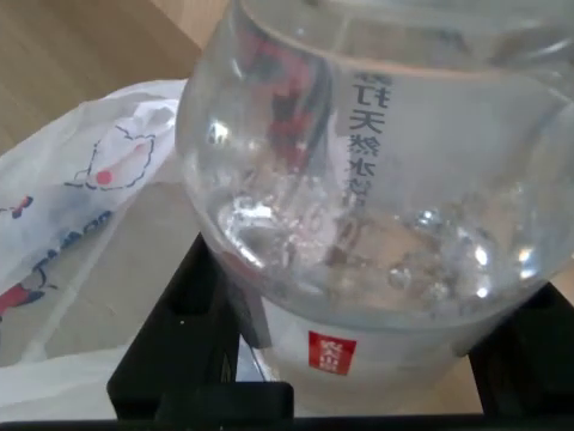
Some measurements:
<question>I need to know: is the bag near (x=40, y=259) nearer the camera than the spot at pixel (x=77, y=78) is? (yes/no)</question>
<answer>yes</answer>
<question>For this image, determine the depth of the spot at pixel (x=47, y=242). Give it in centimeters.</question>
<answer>35.0 centimeters</answer>
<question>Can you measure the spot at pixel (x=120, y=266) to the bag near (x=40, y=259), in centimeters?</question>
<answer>6.4 centimeters</answer>
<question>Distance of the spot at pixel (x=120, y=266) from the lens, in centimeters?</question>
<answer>37.2 centimeters</answer>
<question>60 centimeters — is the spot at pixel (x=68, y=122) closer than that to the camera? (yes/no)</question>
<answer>yes</answer>
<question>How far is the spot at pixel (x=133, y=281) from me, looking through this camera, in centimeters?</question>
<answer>36.7 centimeters</answer>
